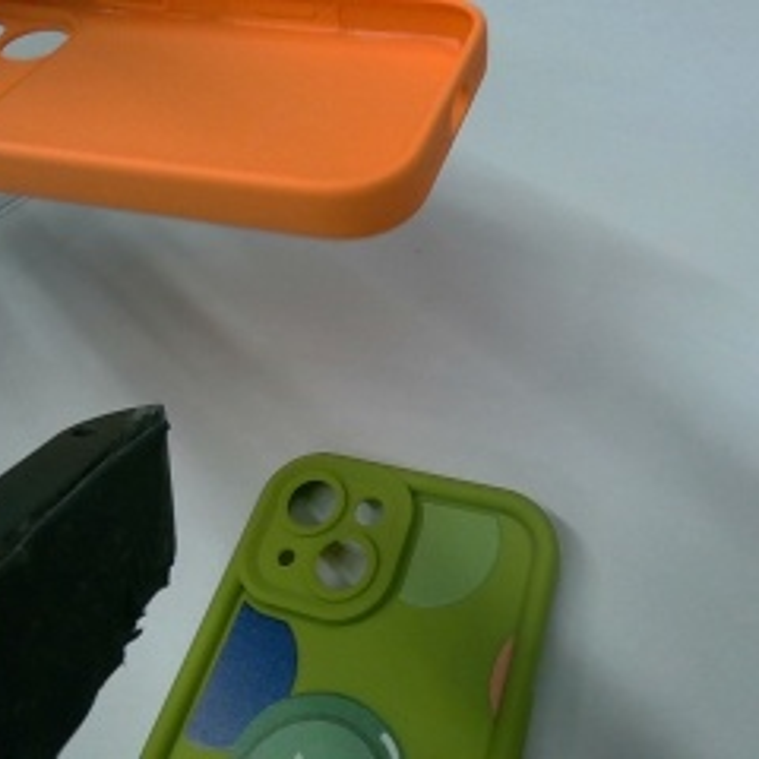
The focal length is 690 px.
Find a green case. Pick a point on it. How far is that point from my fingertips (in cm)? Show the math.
Where the fingertips would meet: pixel (477, 419), depth: about 11.2 cm
Green case: pixel (377, 649), depth: about 14.8 cm
Ahead = object depth - fingertip depth = 14.8 - 11.2 = 3.6 cm
Right of the fingertips: about -1.9 cm
Down from the fingertips: about 5.2 cm
Straight-line distance = sqrt(ahead^2 + right^2 + down^2) = sqrt(3.6^2 + (-1.9)^2 + 5.2^2) = 6.6 cm
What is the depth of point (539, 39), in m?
0.294
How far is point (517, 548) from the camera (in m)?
0.156
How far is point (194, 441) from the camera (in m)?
0.202
